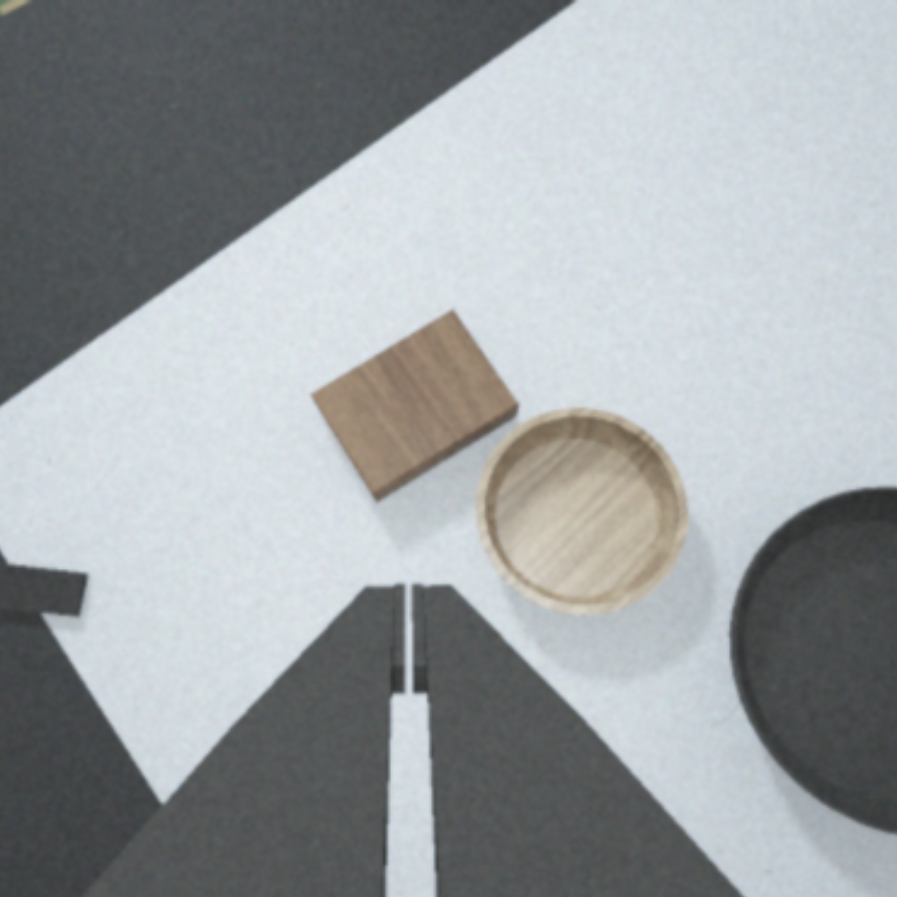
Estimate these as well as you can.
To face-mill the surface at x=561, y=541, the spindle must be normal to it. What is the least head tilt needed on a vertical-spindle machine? 0°
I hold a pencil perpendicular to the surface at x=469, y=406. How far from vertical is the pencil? 0°
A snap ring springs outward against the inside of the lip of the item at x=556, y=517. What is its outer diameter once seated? 7 centimeters
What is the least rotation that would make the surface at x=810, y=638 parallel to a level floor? 0°
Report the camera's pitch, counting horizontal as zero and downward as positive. 75°
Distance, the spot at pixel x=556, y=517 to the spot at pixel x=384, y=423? 8 centimeters
